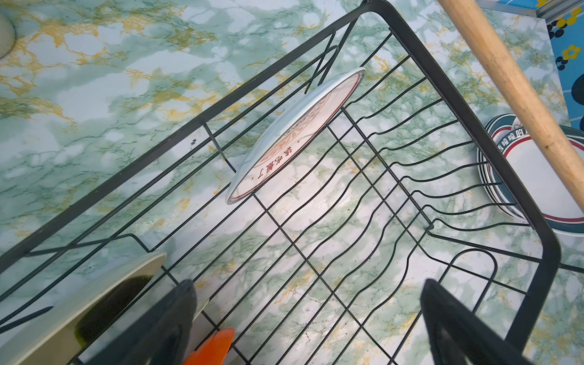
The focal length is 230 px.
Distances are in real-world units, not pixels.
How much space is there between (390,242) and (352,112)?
0.193 metres

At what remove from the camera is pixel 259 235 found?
0.309 m

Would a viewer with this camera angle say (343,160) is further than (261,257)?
Yes

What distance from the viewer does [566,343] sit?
416mm

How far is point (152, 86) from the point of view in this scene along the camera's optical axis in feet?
0.962

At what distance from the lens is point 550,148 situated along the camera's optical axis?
173 millimetres

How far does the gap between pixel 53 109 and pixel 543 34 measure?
3.030 ft

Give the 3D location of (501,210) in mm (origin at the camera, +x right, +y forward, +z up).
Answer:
(389, 408, -48)

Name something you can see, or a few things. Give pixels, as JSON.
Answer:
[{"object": "sunburst plate", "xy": [294, 135]}]

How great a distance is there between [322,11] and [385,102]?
0.569 feet

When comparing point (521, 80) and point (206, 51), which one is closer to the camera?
point (521, 80)

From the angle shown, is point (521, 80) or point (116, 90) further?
point (116, 90)

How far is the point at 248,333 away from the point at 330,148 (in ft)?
0.803

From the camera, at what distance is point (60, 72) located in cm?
27.4

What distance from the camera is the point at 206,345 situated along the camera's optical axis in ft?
0.743

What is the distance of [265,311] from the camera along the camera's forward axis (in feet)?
1.008

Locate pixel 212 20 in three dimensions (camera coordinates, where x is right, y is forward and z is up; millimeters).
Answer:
(-111, 313, 214)

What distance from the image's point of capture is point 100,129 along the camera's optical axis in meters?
0.279
